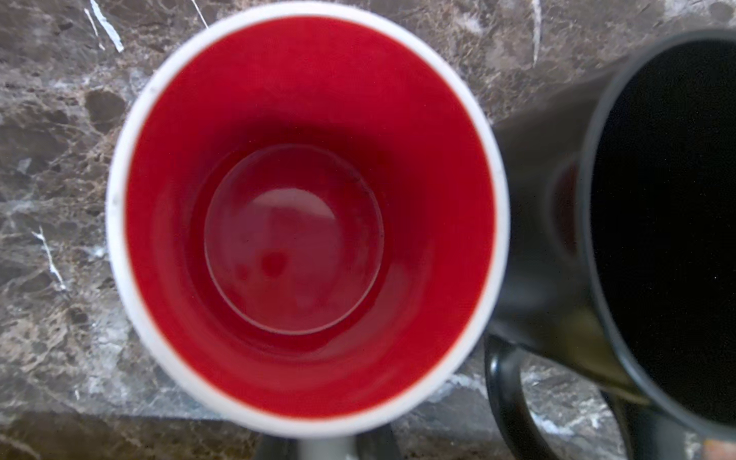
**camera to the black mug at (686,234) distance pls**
The black mug at (686,234) sits about 12.3cm away.

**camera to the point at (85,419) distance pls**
The point at (85,419) sits about 12.8cm away.

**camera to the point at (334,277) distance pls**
The point at (334,277) sits about 13.6cm away.

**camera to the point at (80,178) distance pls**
The point at (80,178) sits about 12.8cm away.

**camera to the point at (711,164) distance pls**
The point at (711,164) sits about 11.1cm away.

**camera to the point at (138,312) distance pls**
The point at (138,312) sits about 5.6cm away.

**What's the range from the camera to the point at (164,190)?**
It's roughly 7.9cm from the lens.

